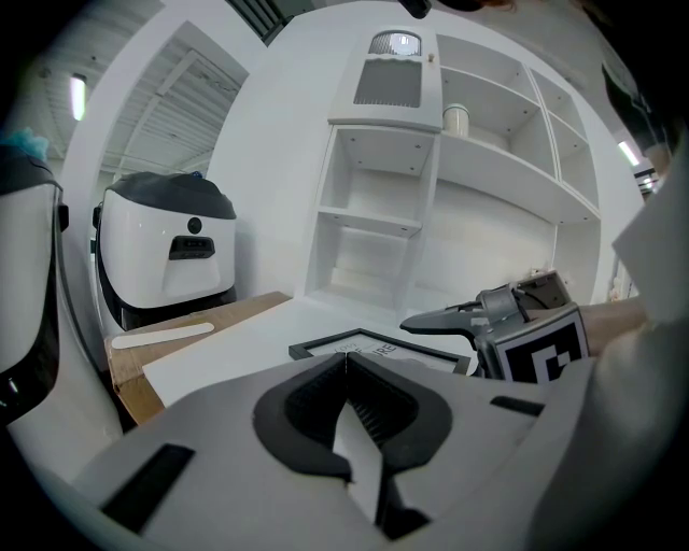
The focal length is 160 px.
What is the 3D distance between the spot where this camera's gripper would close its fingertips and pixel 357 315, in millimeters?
290

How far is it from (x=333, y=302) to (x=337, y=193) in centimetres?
33.6

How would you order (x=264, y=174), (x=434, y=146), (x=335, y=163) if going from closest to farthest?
(x=434, y=146)
(x=335, y=163)
(x=264, y=174)

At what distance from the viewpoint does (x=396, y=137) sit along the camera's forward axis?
1.097ft

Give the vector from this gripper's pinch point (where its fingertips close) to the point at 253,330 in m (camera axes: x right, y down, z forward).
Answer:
(-0.164, 0.043, 0.143)

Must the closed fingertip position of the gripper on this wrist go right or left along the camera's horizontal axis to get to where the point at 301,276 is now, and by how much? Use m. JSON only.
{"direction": "left", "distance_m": 0.116}

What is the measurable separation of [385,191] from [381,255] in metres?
0.252

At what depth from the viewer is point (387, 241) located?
1.925 feet

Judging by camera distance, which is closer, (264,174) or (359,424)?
(359,424)

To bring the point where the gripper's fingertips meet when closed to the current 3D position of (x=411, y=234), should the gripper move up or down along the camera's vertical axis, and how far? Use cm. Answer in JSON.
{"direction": "up", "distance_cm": 17.0}

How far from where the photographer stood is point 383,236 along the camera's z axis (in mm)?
588

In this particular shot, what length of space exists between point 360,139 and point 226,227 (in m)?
0.560

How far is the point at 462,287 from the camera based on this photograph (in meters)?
0.533

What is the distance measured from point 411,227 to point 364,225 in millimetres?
161

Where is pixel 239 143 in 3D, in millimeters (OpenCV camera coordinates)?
(-670, -852, 769)

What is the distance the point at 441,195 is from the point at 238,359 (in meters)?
0.736

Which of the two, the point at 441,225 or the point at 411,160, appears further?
the point at 441,225

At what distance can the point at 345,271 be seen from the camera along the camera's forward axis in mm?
620

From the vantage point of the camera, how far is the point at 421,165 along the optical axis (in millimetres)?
426

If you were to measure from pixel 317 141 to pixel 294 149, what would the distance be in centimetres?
12.5

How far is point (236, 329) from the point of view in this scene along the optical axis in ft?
0.784

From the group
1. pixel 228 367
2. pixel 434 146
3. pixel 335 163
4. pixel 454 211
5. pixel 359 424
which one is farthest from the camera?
pixel 454 211

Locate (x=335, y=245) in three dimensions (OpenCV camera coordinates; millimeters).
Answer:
(-29, -107, 584)

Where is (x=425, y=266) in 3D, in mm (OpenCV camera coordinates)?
(306, -33, 564)

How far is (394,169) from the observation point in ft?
1.649

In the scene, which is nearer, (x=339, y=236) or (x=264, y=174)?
(x=339, y=236)

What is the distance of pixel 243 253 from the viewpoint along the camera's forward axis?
814 mm
